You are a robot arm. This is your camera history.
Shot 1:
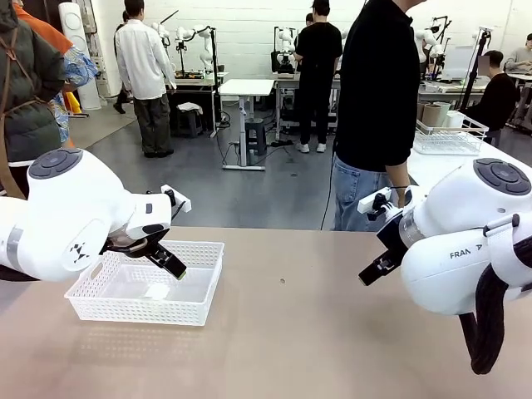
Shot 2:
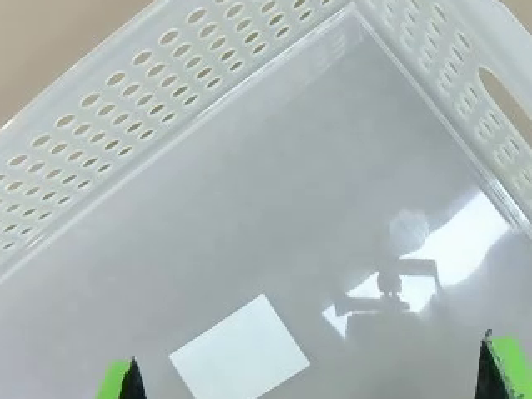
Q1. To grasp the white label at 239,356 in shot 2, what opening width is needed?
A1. 35 mm.

